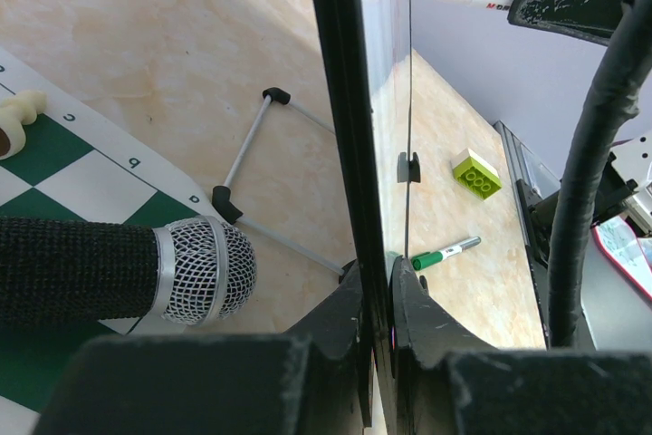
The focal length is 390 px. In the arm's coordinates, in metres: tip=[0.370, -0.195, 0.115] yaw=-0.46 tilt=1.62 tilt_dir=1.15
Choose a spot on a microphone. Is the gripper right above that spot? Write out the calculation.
Microphone: pixel (77, 271)
Where the gripper would land: (262, 360)
Gap right in the image: about -0.091 m
Gap up in the image: about -0.008 m, after correcting for the viewing angle (in raw pixels, the point is above the landing spot)
Image right, in the arm's axes = (cos(yaw), sin(yaw)) = (cos(-0.46), sin(-0.46)) = (0.896, -0.444)
Image up, in the arm's axes = (-sin(yaw), cos(yaw)) = (0.444, 0.896)
Move = gap right * image right + gap up * image up = -0.091 * (0.896, -0.444) + (-0.008) * (0.444, 0.896) = (-0.085, 0.033) m
Target = tip + move = (0.370, -0.195) + (-0.085, 0.033) = (0.285, -0.162) m
Length of the move = sqrt((-0.085)^2 + 0.033^2) = 0.091 m
Lined up (within 0.02 m)? 0.091 >= 0.02, so no
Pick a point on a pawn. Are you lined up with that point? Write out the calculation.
Pawn: pixel (18, 109)
Where the gripper would land: (262, 360)
Gap right in the image: about -0.149 m
Gap up in the image: about 0.069 m
Image right, in the arm's axes = (cos(yaw), sin(yaw)) = (cos(-0.46), sin(-0.46)) = (0.896, -0.444)
Image up, in the arm's axes = (-sin(yaw), cos(yaw)) = (0.444, 0.896)
Move = gap right * image right + gap up * image up = -0.149 * (0.896, -0.444) + 0.069 * (0.444, 0.896) = (-0.103, 0.128) m
Target = tip + move = (0.370, -0.195) + (-0.103, 0.128) = (0.267, -0.067) m
Length of the move = sqrt((-0.103)^2 + 0.128^2) = 0.164 m
Lined up (within 0.02 m)? 0.164 >= 0.02, so no
